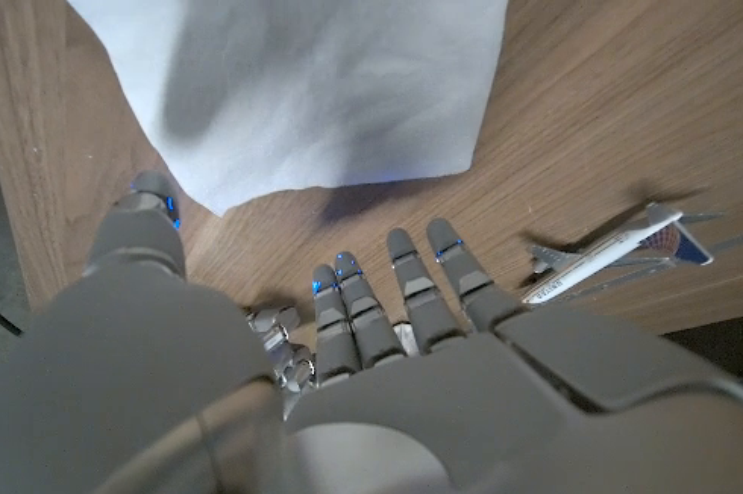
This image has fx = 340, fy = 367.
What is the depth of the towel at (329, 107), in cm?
14.8
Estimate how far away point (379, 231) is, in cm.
24.3
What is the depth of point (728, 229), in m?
0.250
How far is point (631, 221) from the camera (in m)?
0.225
